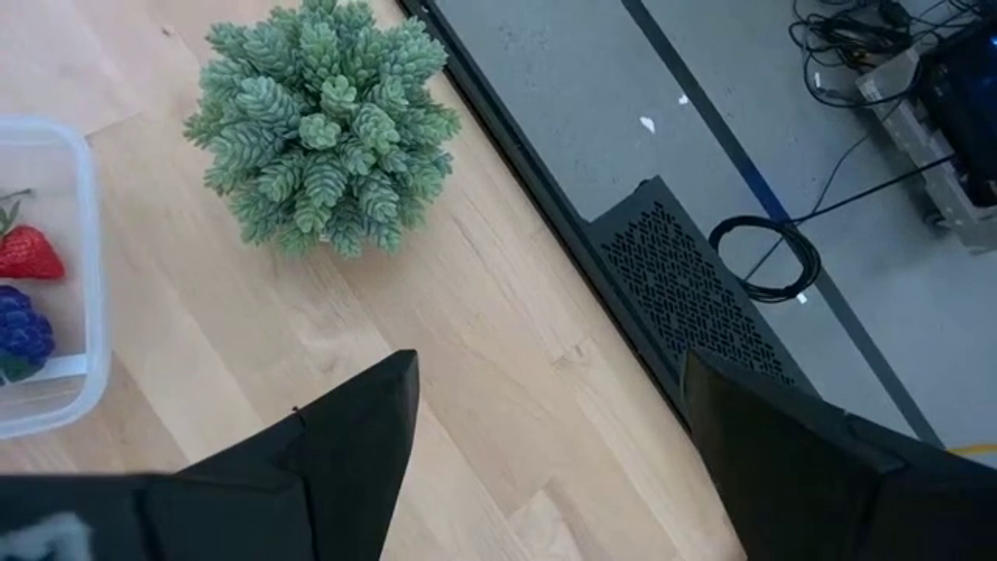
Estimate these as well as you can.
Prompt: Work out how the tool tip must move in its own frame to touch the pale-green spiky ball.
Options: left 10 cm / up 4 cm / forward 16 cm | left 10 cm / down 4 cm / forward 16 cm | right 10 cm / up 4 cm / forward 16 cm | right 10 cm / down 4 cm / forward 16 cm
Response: left 10 cm / up 4 cm / forward 16 cm

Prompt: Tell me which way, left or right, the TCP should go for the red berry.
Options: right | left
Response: left

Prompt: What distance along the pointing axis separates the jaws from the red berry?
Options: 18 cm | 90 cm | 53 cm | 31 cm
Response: 18 cm

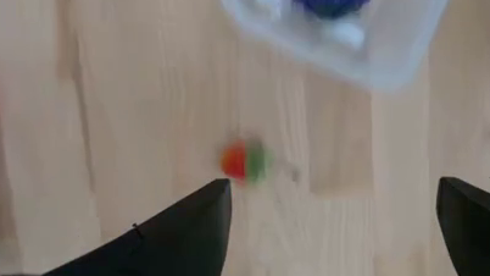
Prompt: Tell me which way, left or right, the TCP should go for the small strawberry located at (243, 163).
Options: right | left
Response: left

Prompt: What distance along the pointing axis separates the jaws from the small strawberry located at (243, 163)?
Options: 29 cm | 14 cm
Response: 14 cm

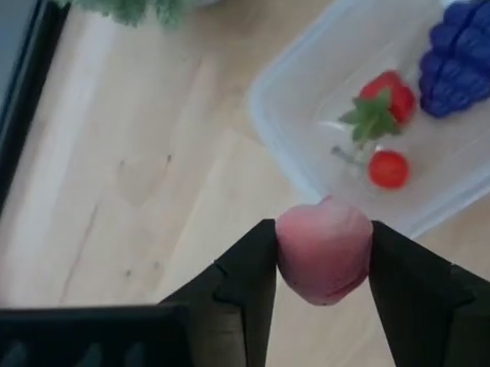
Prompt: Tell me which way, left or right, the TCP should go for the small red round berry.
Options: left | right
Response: right

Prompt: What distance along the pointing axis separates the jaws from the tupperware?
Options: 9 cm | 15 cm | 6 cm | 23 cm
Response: 15 cm

